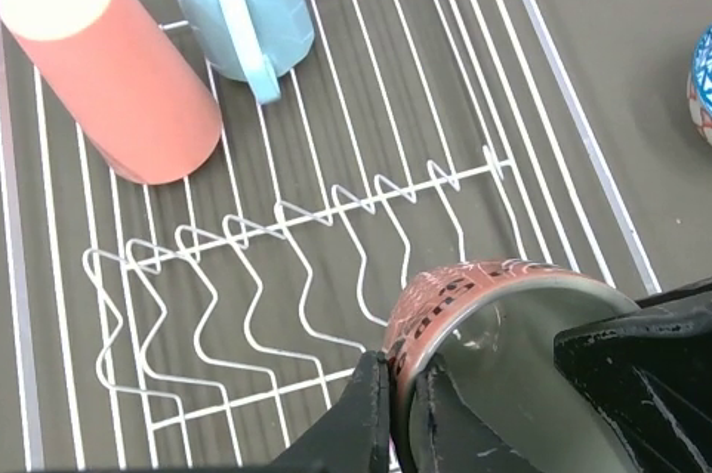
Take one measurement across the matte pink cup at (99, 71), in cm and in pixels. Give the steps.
Actual size ~ 6.8 cm
Edges: (62, 100), (157, 27)
Size in pixels = sqrt((157 - 62)**2 + (100 - 27)**2) = 120 px
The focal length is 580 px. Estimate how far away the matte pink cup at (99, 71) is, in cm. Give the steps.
Depth = focal length * actual size / size in pixels = 580 * 6.8 / 120 = 32.9 cm
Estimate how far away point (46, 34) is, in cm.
28.4
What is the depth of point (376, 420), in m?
0.10
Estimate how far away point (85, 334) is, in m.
0.39
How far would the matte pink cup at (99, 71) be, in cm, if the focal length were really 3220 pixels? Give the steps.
Depth = focal length * actual size / size in pixels = 3220 * 6.8 / 120 = 182.5 cm
